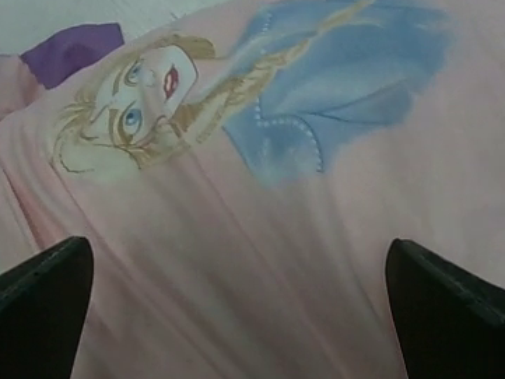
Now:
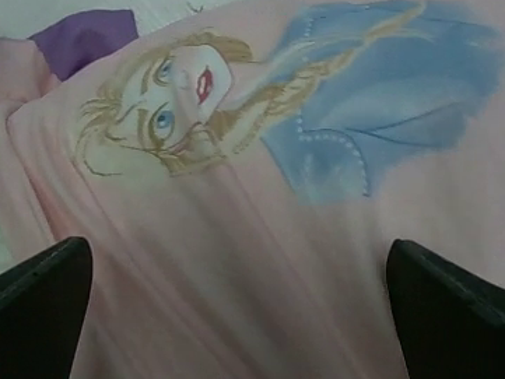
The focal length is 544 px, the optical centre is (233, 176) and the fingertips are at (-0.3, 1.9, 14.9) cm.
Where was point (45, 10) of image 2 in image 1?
[36, 28]
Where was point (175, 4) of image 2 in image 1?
[159, 15]
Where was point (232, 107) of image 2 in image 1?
[196, 100]
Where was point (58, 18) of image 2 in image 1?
[48, 35]
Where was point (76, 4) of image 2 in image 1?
[65, 21]
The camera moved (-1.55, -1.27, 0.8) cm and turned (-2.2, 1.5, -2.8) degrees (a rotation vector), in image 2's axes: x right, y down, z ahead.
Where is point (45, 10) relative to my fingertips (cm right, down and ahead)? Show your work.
In image 1: (36, 28)
Lens distortion: small
Without the rotation = (36, 28) rotated by (2.2, -1.5, 2.8) degrees = (25, -6)
Disparity in x = 25 - 45 = -20 px
Pixels from centre = 25 - 233 = -208 px
Depth = (focal length * move right - pixels from centre * move ahead) / disparity = (544 * (-1.55) - (-208) * 0.8) / (-20) = (-843.2 - (-166.4)) / (-20) = -676.8 / (-20) = 33.8 cm
Right of the camera: about -11.8 cm
Down from the camera: about -10.5 cm
From the fingertips = (right, down, depth) - fingertips = (-11.8, -10.5, 33.8) - (-0.3, 1.9, 14.9) = (-11.5, -12.4, 18.9) cm
Would closing now pinch that exact spot? no
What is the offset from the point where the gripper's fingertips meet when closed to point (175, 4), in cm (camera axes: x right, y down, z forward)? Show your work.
In image 1: (159, 15)
Lens distortion: small
Without the rotation = (159, 15) rotated by (2.2, -1.5, 2.8) degrees = (152, -12)
Disparity in x = 152 - 175 = -23 px
Pixels from centre = 152 - 233 = -81 px
Depth = (focal length * move right - pixels from centre * move ahead) / disparity = (544 * (-1.55) - (-81) * 0.8) / (-23) = (-843.2 - (-64.8)) / (-23) = -778.4 / (-23) = 33.8 cm
Right of the camera = (x - centre x) * depth / focal length = (175 - 233) * 33.8 / 544 = -3.6 cm
Down from the camera = (y - centre y) * depth / focal length = (4 - 176) * 33.8 / 544 = -10.7 cm
From the fingertips = (right, down, depth) - fingertips = (-3.6, -10.7, 33.8) - (-0.3, 1.9, 14.9) = (-3.3, -12.6, 18.9) cm
Would closing now pinch that exact spot? no
